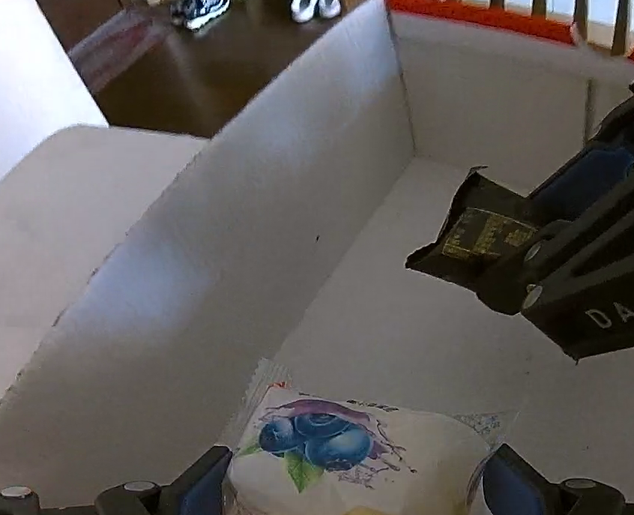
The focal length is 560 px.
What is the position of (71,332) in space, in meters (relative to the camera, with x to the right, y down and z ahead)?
(-0.073, 0.020, 0.154)

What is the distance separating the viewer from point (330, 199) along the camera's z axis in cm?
24.9

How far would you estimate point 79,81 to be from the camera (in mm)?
1111

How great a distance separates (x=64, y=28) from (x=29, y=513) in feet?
9.598

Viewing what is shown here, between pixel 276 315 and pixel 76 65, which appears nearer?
pixel 276 315

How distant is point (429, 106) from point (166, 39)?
7.653 ft

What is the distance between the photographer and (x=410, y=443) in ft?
0.400

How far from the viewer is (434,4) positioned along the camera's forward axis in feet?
0.699

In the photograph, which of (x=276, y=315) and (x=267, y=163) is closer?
(x=267, y=163)

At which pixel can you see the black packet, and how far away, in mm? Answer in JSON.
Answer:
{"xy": [471, 236], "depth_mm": 179}

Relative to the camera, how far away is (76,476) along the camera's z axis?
0.160 metres

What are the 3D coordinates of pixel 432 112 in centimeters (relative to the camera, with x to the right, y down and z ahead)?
(5.4, -7.1, 26.2)

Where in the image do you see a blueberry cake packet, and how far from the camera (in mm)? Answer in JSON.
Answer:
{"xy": [358, 483], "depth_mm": 116}

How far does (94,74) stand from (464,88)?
2.408 meters

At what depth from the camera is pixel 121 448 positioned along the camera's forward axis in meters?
0.176

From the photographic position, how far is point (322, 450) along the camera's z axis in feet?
0.405

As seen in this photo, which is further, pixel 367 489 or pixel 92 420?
pixel 92 420

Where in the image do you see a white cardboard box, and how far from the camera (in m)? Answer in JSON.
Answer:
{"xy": [246, 244], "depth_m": 0.210}

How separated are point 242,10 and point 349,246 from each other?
230.3 centimetres

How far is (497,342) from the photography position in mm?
226
